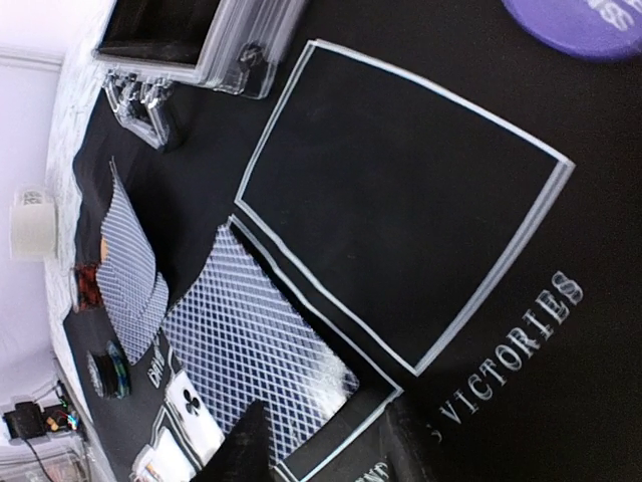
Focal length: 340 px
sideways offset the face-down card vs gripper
left 2.8 cm

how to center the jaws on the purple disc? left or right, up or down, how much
right 6.3 cm, up 11.4 cm

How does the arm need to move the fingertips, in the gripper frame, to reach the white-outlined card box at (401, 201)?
right 2.0 cm, up 5.7 cm, forward 2.5 cm

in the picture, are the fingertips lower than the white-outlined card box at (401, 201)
yes

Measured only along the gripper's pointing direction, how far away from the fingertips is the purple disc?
1.1 cm

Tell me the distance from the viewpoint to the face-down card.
12.3 cm

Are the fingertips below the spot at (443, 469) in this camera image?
no

